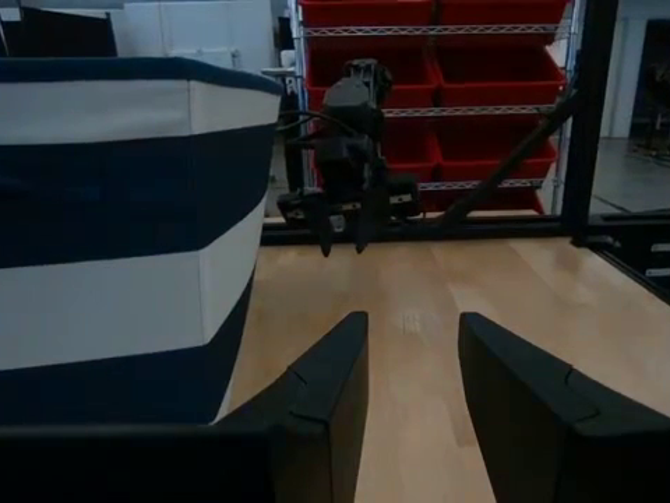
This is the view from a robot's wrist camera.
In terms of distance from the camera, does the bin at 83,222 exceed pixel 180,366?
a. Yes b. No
b
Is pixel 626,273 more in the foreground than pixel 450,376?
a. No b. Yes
a
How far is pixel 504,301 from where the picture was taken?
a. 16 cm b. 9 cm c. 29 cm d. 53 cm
d
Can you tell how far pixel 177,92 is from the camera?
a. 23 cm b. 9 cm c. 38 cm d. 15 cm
a
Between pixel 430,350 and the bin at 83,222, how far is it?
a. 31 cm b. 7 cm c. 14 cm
a
